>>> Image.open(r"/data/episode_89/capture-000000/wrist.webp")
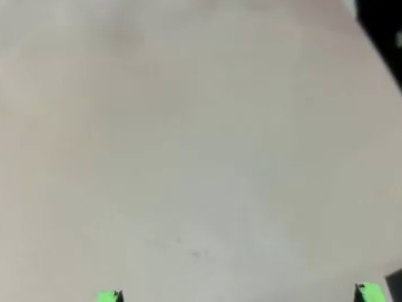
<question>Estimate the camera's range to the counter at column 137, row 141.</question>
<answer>Its depth is about 47.4 centimeters.</answer>
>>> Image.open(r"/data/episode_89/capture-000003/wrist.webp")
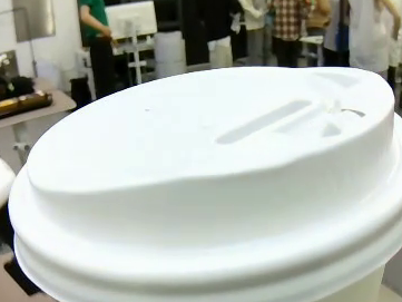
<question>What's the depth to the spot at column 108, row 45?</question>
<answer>I'd say 434.1 centimeters.</answer>
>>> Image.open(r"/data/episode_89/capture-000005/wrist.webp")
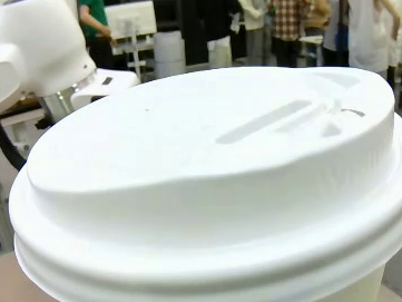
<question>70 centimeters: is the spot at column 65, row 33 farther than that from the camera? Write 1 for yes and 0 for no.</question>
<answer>0</answer>
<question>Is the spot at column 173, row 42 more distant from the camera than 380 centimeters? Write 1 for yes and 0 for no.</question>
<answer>1</answer>
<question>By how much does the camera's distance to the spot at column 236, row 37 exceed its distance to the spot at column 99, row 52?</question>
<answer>About 66.0 centimeters further away.</answer>
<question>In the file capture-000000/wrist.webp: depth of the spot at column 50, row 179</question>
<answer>46.0 centimeters from the camera.</answer>
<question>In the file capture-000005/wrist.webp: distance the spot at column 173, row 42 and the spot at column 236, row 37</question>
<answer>Best guess: 80.4 centimeters.</answer>
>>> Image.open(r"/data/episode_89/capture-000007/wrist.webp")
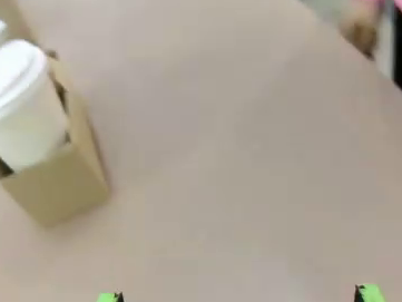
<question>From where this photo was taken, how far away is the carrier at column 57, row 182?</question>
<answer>Estimated at 37.5 centimeters.</answer>
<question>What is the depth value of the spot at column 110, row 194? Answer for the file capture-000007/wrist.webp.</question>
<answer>42.1 centimeters, roughly.</answer>
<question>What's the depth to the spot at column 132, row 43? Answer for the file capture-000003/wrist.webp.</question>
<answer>That's 527.3 centimeters.</answer>
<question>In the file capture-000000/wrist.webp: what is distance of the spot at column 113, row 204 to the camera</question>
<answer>The spot at column 113, row 204 sits about 44.1 centimeters away.</answer>
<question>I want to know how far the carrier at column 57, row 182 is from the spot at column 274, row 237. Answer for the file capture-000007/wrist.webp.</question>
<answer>About 21.1 centimeters apart.</answer>
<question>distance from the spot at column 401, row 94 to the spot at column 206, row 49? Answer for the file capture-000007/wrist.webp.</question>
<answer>About 26.2 centimeters apart.</answer>
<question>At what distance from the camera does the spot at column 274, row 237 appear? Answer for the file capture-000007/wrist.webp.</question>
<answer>That's 35.6 centimeters.</answer>
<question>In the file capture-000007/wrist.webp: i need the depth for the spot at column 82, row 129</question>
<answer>Estimated at 42.2 centimeters.</answer>
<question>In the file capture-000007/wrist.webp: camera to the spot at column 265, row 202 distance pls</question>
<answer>About 38.1 centimeters from the camera.</answer>
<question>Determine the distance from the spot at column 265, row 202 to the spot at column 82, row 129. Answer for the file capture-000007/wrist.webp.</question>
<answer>~20.5 centimeters</answer>
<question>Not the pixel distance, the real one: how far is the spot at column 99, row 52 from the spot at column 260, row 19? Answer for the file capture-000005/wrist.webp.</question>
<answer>About 230.9 centimeters apart.</answer>
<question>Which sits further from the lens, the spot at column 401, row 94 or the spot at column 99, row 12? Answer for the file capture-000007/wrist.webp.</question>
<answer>I think the spot at column 99, row 12.</answer>
